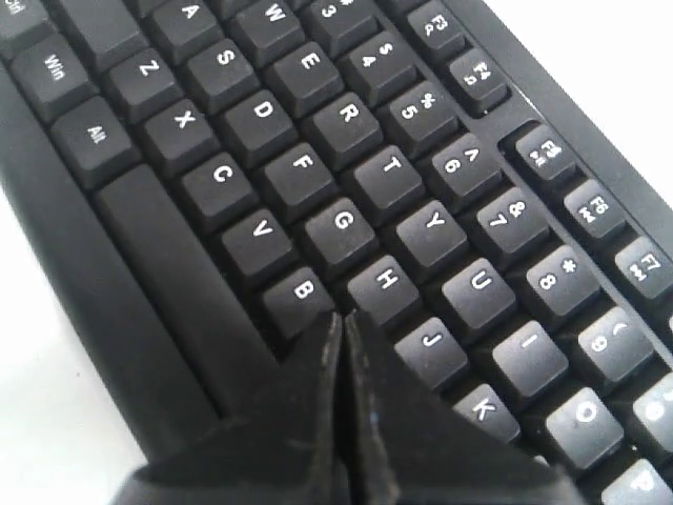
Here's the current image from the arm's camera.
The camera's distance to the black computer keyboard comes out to 136 mm.
